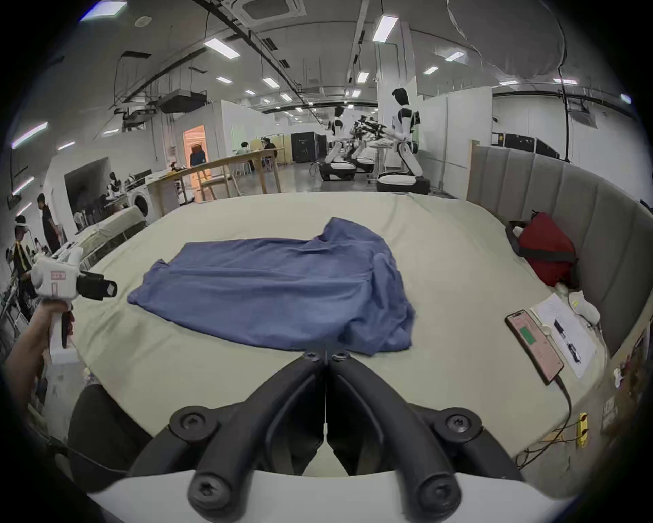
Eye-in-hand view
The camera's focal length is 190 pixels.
Out of the surface at (158,224) and the surface at (412,147), the one further from the camera is the surface at (412,147).
Out of the surface at (390,211) and the surface at (261,282), the one further from the camera is the surface at (390,211).
Out of the surface at (169,220) and the surface at (336,231), the one further from the camera is the surface at (169,220).
From the viewpoint of this photo, the surface at (300,318) is 29 cm away.
The 3D distance between the surface at (158,224) and the surface at (169,220) comes to 8 cm.
